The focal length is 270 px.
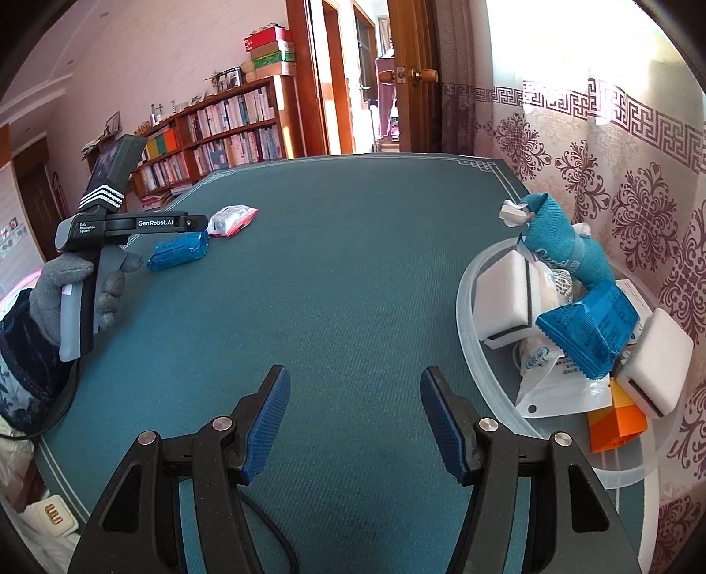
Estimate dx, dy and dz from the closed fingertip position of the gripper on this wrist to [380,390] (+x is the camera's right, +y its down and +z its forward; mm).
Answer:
(16, 22, 37)

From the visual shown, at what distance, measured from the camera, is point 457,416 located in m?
0.079

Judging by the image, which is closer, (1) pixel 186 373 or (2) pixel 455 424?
(2) pixel 455 424

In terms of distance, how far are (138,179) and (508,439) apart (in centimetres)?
274.6

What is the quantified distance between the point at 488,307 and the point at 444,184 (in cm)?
31.7

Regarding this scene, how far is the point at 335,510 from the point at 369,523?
20 mm

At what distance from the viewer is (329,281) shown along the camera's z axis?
0.250 metres

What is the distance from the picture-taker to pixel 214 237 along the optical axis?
35.2 cm

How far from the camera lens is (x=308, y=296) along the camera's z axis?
23.8cm

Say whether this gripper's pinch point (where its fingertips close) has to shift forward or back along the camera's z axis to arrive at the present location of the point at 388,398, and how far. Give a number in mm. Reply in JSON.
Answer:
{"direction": "forward", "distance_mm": 32}

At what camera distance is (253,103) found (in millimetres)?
1209

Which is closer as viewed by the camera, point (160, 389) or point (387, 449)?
point (387, 449)

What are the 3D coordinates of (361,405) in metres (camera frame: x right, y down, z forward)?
(0.005, 0.066, 0.160)

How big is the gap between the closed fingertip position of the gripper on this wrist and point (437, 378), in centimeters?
4.3

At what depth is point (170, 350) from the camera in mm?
207

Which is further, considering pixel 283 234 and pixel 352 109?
pixel 352 109

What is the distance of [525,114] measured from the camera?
1.092 ft

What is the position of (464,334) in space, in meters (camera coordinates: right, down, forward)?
(0.065, 0.021, 0.149)

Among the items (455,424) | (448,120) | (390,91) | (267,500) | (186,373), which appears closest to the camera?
(455,424)

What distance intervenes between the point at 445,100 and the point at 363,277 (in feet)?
3.308

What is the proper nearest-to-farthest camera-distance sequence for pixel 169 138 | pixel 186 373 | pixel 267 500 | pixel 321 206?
pixel 267 500, pixel 186 373, pixel 321 206, pixel 169 138

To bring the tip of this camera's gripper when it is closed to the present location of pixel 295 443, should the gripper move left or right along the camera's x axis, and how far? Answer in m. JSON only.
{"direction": "left", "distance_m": 0.036}

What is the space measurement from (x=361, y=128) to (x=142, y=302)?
10.127 ft

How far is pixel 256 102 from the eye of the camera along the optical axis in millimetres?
1203

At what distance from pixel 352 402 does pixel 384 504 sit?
0.224 feet

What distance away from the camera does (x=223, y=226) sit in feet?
1.086

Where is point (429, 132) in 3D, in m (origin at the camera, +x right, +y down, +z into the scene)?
(0.291, -0.635, 0.870)
